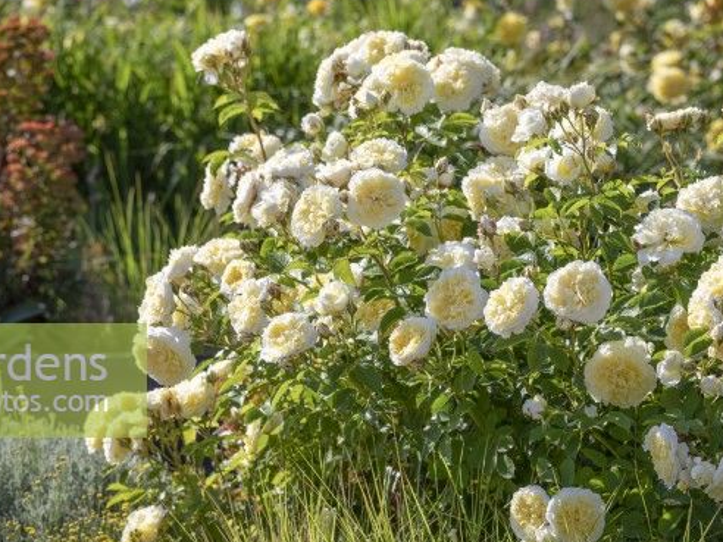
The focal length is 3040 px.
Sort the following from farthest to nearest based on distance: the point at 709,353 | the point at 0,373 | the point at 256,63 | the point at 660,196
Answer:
the point at 256,63, the point at 0,373, the point at 660,196, the point at 709,353

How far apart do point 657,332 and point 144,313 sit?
3.61ft

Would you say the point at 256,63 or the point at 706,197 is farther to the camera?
the point at 256,63

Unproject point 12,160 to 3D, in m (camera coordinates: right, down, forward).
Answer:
(-1.19, -0.38, 10.43)

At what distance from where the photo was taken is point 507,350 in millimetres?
5898

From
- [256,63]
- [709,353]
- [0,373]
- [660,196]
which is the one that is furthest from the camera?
[256,63]

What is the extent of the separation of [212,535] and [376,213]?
114cm

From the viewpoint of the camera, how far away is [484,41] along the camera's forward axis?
12.9 m

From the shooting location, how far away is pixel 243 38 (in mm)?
6497

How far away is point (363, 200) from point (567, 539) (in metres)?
0.77

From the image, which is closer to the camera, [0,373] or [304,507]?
[304,507]

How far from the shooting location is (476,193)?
241 inches

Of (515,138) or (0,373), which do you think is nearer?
(515,138)

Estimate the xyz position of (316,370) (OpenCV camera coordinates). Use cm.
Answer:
(-9, 20, 595)

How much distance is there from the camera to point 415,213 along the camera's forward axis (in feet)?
20.0

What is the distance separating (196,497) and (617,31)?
284 inches

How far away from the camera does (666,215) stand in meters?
5.58

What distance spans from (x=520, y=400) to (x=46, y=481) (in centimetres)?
178

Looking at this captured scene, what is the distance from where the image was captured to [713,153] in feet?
35.1

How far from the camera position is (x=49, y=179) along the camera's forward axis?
1017 centimetres

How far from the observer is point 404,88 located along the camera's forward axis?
620cm

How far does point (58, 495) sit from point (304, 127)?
106cm

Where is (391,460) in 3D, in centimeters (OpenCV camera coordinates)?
(6, 40, 636)
